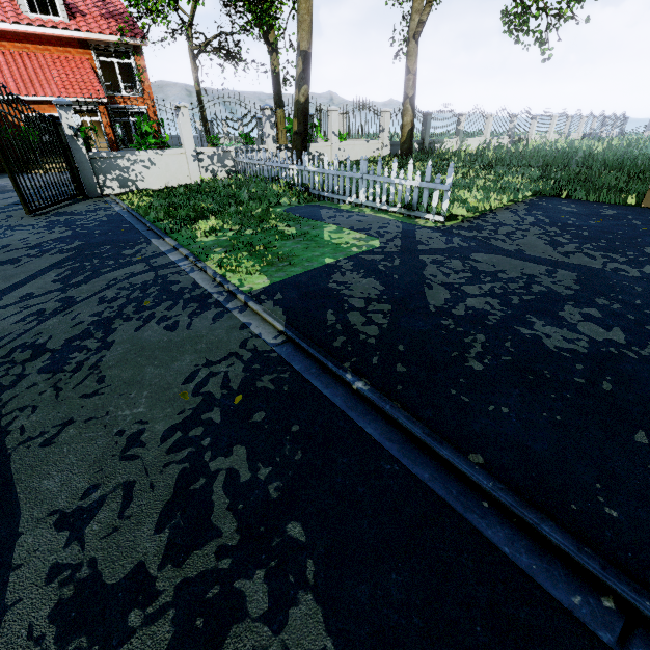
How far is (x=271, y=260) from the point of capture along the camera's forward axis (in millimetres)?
5251

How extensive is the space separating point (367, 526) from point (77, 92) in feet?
80.5

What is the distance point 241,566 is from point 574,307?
3923 millimetres

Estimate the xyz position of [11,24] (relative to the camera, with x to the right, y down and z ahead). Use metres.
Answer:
(-15.36, -14.76, 16.34)

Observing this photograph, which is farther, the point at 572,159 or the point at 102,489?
the point at 572,159

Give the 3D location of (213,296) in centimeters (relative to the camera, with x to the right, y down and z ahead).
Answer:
(-144, -37, 430)

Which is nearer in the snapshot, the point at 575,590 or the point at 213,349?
the point at 575,590

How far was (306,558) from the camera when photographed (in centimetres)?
165

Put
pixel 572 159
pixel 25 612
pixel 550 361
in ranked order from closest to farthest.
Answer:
pixel 25 612 → pixel 550 361 → pixel 572 159

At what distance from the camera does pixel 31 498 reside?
76.5 inches

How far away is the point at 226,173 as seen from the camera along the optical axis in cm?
1295

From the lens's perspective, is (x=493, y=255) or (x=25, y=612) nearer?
(x=25, y=612)

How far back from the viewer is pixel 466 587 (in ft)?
5.08

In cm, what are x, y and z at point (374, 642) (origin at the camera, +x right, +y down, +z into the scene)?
(20, 131, 138)

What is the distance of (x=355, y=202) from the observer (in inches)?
331

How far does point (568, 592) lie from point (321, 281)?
3.63 m

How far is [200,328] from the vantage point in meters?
3.57

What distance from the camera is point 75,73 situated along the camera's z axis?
18.0 metres

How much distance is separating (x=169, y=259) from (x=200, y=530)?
4.77 meters

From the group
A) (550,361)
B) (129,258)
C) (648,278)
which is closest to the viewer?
(550,361)

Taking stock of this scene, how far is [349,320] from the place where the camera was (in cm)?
360

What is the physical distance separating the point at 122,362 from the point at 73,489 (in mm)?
1290

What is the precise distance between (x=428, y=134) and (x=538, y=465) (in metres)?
20.5
